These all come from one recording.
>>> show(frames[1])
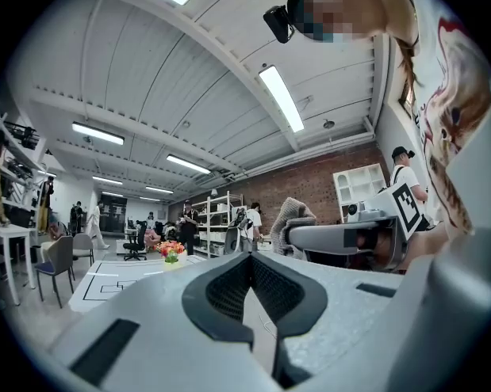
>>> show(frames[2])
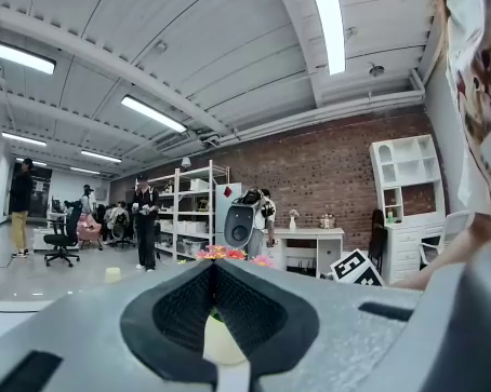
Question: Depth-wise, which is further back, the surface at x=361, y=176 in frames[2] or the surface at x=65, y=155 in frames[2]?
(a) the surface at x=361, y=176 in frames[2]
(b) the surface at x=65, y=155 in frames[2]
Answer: b

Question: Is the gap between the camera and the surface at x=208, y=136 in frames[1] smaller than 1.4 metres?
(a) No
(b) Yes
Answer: a

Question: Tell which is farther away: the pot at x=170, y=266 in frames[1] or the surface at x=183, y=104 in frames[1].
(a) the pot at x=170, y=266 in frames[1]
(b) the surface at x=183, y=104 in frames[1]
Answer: b

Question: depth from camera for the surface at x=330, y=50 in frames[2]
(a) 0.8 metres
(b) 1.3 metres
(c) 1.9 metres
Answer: b

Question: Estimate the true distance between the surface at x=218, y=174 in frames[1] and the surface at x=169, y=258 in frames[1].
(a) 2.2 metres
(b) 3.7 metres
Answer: b

